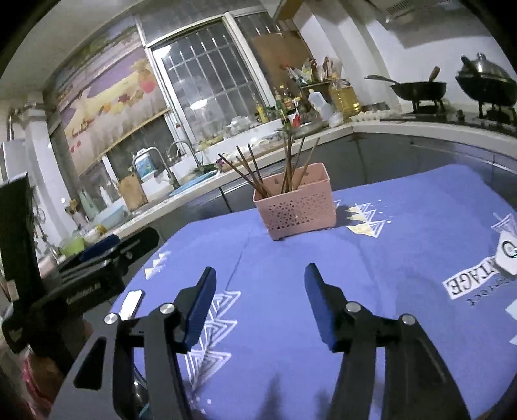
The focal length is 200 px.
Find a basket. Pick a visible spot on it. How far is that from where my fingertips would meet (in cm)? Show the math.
Where the fingertips would meet: at (262, 274), depth ≈ 12.9 cm
Basket: at (307, 209), depth ≈ 40.0 cm
Ahead = object depth - fingertip depth = 40.0 - 12.9 = 27.1 cm
Right of the fingertips ≈ 9.5 cm
Down from the fingertips ≈ -5.8 cm
Total distance = sqrt(ahead^2 + right^2 + down^2) = sqrt(27.1^2 + 9.5^2 + (-5.8)^2) = 29.3 cm
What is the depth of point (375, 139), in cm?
77.1
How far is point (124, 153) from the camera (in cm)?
127.6
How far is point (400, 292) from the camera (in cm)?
21.3
